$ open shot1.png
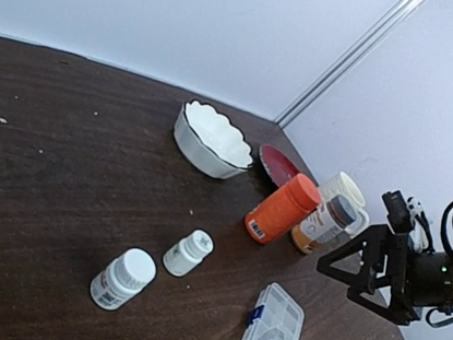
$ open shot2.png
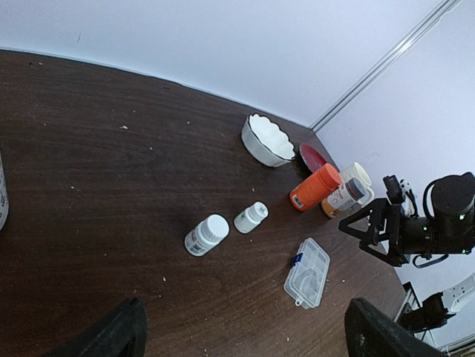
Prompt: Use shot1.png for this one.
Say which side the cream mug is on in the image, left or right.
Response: right

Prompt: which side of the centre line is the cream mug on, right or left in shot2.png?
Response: right

